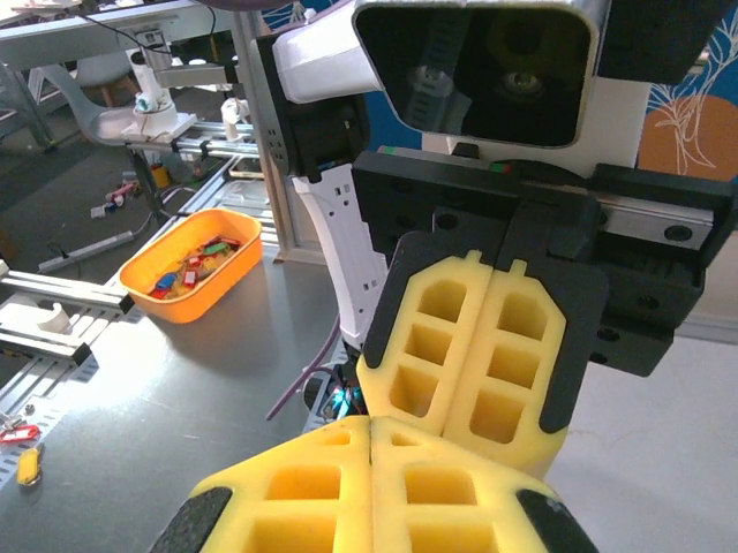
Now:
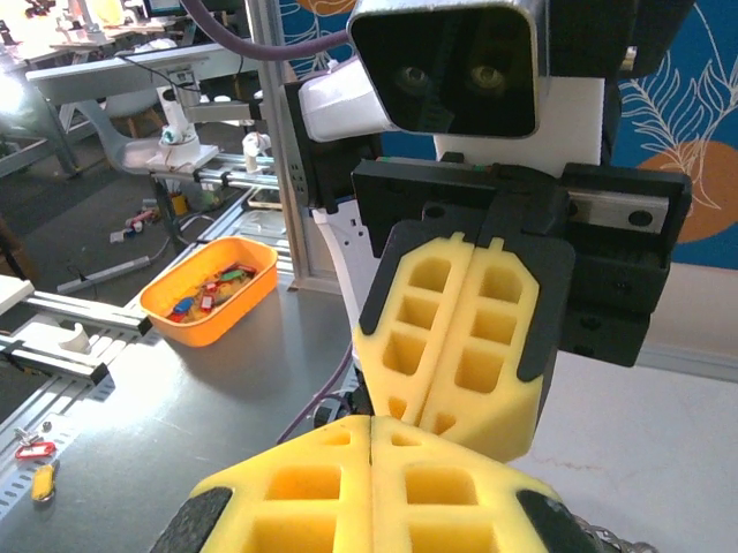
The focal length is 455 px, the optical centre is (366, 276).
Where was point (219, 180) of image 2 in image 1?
[199, 149]
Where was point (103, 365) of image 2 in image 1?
[85, 345]
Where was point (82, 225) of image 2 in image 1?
[61, 200]
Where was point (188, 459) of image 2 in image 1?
[177, 437]
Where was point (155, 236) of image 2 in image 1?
[137, 210]
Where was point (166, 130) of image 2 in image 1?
[140, 98]
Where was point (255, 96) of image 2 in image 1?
[233, 59]
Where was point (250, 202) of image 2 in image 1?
[232, 172]
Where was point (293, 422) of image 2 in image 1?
[283, 397]
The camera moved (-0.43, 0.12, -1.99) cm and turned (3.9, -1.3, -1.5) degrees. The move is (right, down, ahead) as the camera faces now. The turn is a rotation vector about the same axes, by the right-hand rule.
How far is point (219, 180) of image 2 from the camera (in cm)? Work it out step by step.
In image 1: (199, 149)
Lens distortion: small
Corrected for the turn = (199, 149) rotated by (-3.9, 1.3, 1.5) degrees = (216, 179)
Disparity in x = 216 - 219 = -3 px, too small to triangulate
Depth ≈ 126.6 cm
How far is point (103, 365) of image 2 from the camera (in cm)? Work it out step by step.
In image 1: (85, 345)
Lens distortion: small
Corrected for the turn = (85, 345) rotated by (-3.9, 1.3, 1.5) degrees = (94, 369)
Disparity in x = 94 - 103 = -9 px, too small to triangulate
Depth ≈ 71.6 cm
